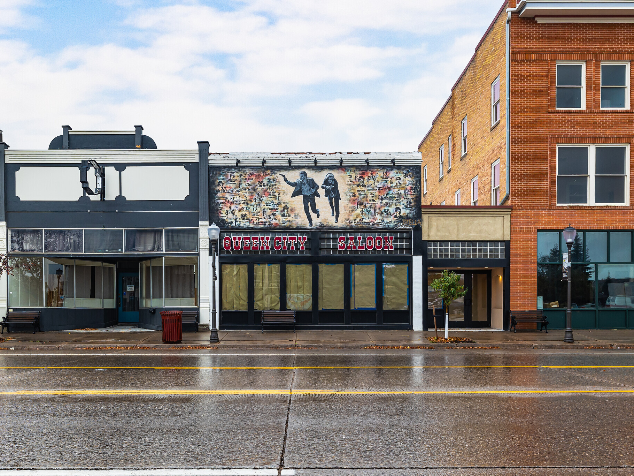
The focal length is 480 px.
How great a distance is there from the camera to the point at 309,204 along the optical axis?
63.3ft

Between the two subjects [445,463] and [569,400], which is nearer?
[445,463]

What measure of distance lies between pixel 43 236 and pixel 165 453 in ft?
53.7

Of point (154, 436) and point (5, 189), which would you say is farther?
point (5, 189)

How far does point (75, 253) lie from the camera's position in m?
19.1

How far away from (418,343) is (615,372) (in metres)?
5.81

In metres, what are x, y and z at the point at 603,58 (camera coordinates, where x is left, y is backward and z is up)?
(-11.14, -18.78, 6.97)

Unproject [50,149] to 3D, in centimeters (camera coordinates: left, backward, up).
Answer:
(1104, -1961, 368)

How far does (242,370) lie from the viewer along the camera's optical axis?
11.3 meters

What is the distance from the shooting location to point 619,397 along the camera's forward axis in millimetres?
8580

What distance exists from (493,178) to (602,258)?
528 cm

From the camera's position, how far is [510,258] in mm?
18871

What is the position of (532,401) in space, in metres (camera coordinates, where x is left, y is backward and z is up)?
(-3.68, -8.25, -2.80)

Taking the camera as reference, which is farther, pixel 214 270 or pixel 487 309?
pixel 487 309

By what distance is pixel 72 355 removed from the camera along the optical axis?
1384cm

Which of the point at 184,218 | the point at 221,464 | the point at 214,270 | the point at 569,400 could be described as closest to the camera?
the point at 221,464

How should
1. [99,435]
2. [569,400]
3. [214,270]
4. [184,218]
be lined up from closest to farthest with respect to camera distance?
[99,435]
[569,400]
[214,270]
[184,218]

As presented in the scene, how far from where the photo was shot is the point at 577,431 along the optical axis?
6717mm

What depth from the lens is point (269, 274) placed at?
19.1m

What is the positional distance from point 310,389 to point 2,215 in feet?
53.1

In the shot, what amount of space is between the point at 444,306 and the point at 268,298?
7138 millimetres

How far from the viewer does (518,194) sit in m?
18.9

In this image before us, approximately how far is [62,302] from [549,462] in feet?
62.8
